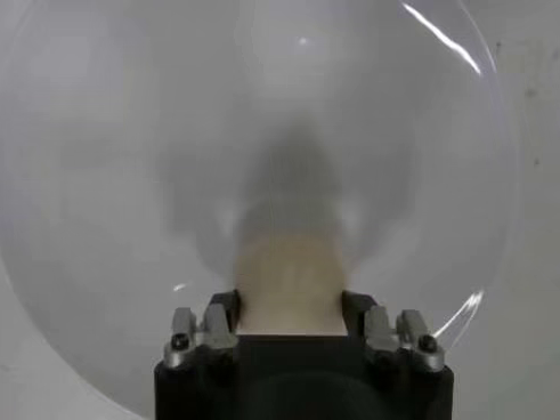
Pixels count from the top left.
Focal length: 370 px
Camera-to-point (x=433, y=234) range? A rough figure will do. 0.25m
Depth to point (x=45, y=183), please. A rough figure will do. 0.22m
If I'm looking through this camera, how far away is point (x=509, y=347)? A rough figure will do. 0.27m
Less than 0.4m between the lens and point (x=179, y=56)? Yes
Need depth of point (x=119, y=75) from the camera. A rough figure will do. 0.22m
I want to know how far point (x=497, y=218) is from the camera. A rough figure will do. 0.26m
